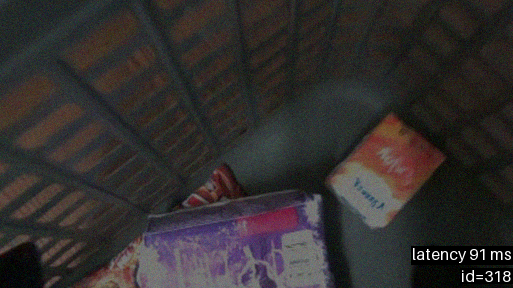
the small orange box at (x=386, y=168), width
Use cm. Approx. 6 cm.
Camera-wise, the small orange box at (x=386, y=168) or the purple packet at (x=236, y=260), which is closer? The purple packet.
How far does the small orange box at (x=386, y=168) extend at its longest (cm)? Approx. 8 cm.
